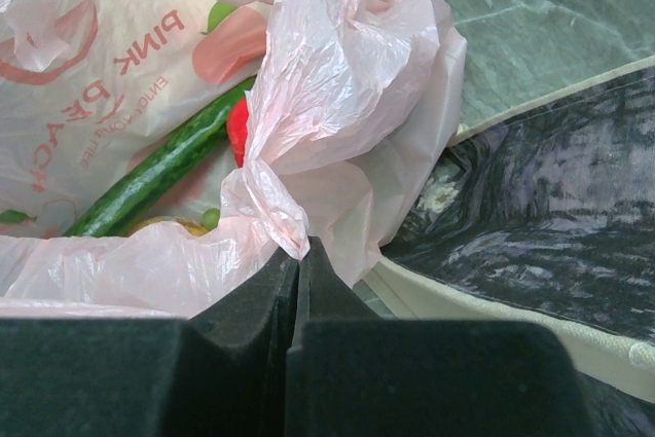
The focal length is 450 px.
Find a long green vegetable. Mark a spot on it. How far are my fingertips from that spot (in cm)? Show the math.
Where the fingertips would meet: pixel (302, 244), depth ≈ 14.9 cm
Long green vegetable: pixel (128, 199), depth ≈ 32.7 cm
Ahead = object depth − fingertip depth = 32.7 − 14.9 = 17.8 cm
Right of the fingertips ≈ -13.5 cm
Down from the fingertips ≈ -1.0 cm
Straight-line distance = √(ahead² + right² + down²) = √(17.8² + (-13.5)² + (-1.0)²) = 22.4 cm
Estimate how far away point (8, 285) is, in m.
0.215
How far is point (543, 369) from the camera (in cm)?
3.1
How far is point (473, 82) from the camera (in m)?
0.405
